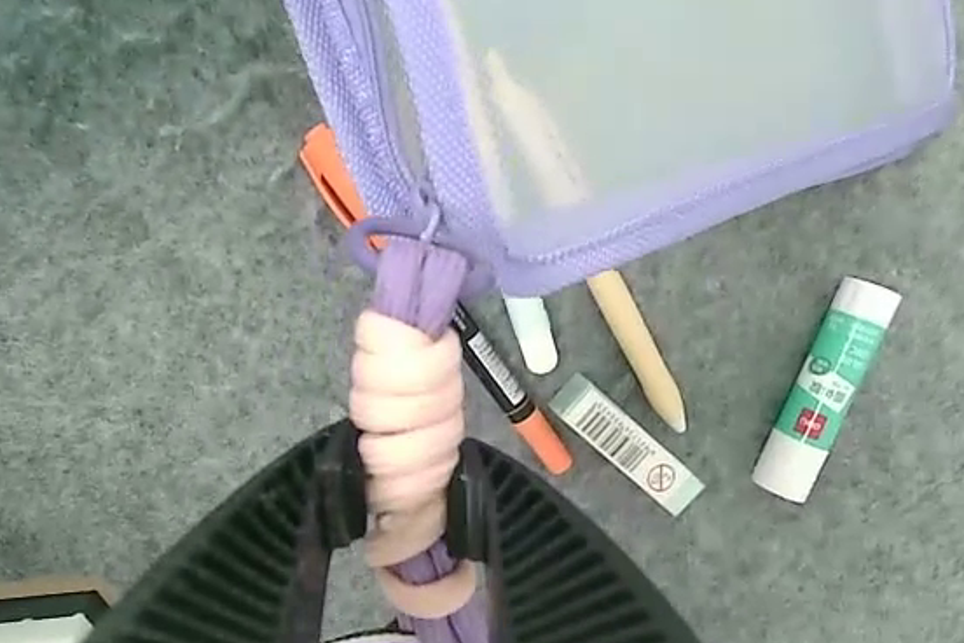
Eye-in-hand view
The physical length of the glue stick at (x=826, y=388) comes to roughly 8.2 cm.
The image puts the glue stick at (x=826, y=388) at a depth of 27.8 cm.
